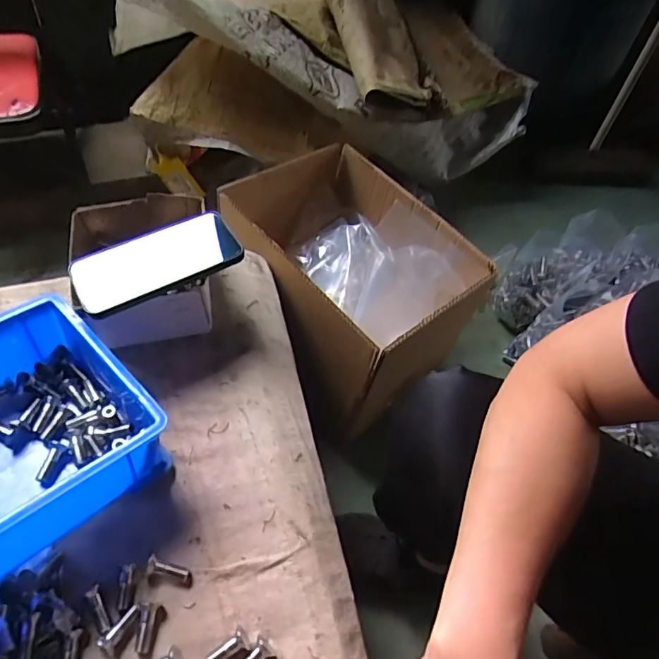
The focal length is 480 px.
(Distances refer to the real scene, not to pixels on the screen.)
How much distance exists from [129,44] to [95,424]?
88.6 centimetres

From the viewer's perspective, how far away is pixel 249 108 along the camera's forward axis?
35.65 inches

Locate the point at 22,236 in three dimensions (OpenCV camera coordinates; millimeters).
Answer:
(-656, -198, 1034)

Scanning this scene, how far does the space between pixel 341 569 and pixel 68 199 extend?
925 mm

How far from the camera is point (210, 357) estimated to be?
21.15 inches

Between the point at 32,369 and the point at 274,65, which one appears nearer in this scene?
the point at 32,369

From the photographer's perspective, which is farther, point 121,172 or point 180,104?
point 121,172

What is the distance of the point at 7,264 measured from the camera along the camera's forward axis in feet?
3.116

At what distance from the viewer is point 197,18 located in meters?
0.778

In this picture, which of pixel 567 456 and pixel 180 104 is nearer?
pixel 567 456

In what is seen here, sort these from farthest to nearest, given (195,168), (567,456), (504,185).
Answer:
1. (504,185)
2. (195,168)
3. (567,456)

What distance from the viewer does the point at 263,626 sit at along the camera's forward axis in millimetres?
399

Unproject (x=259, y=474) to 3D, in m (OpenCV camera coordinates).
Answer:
(-0.068, 0.140, 0.467)

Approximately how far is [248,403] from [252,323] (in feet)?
0.338

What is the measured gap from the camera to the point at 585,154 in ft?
3.826

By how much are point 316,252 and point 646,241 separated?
607mm

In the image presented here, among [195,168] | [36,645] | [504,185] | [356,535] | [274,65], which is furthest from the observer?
[504,185]

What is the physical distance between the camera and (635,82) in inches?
40.28

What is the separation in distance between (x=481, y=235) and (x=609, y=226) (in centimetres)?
29.0

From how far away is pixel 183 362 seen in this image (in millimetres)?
532

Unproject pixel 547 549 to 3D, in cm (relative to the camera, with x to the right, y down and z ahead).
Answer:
(13.7, 13.8, 30.5)

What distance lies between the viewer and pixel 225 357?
53.9 cm

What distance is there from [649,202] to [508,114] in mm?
432
